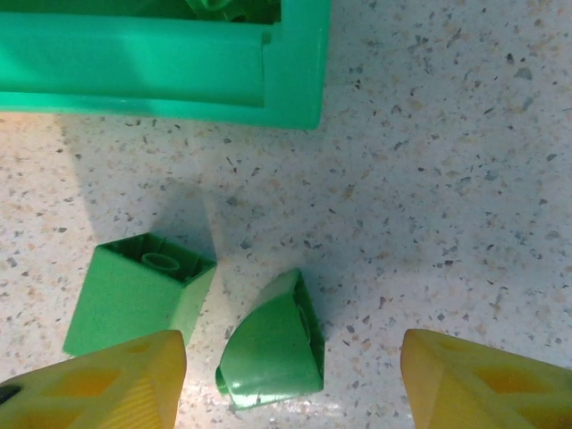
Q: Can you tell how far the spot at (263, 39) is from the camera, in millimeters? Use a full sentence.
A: Along the camera's viewing axis, the spot at (263, 39) is 83 mm out.
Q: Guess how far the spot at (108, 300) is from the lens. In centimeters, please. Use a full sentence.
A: In camera coordinates, the spot at (108, 300) has a depth of 10.9 cm.
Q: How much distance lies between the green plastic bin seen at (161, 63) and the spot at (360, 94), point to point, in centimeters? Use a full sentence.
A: The Euclidean distance from the green plastic bin seen at (161, 63) to the spot at (360, 94) measures 6.8 cm.
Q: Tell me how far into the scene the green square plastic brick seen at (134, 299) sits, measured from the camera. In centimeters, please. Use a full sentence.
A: The distance between the lens and the green square plastic brick seen at (134, 299) is 10.8 cm.
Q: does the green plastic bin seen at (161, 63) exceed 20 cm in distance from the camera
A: no
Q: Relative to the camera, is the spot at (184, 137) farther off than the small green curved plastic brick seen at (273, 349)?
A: yes
